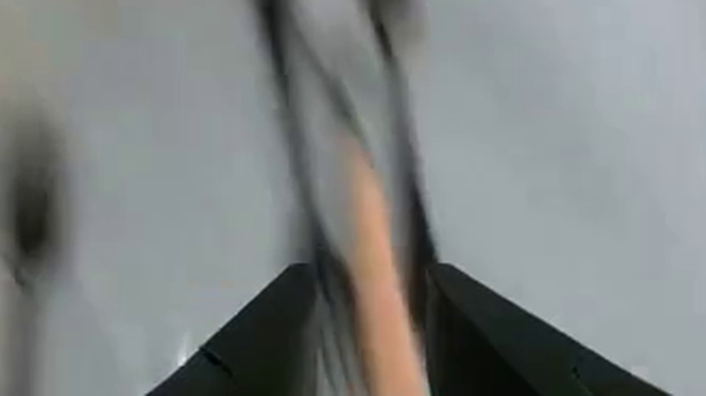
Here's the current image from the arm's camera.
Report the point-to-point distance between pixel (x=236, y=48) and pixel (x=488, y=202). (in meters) 0.129 m
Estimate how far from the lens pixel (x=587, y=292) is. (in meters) 0.292 m
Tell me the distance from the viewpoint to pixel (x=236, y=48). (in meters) 0.309 m
